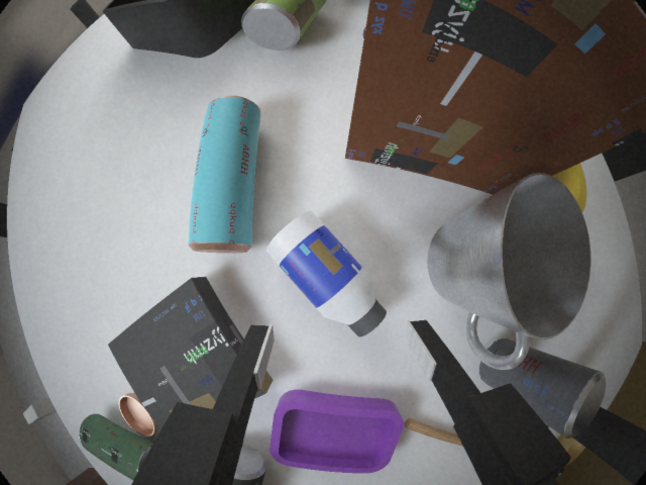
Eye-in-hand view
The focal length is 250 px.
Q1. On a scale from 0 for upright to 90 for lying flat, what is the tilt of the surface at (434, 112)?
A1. ~0°

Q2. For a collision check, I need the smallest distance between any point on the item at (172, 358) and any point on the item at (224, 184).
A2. ~2.2 centimeters

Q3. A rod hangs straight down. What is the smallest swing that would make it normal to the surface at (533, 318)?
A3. ~87°

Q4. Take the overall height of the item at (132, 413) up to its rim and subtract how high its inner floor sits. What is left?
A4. ~1.3 centimeters

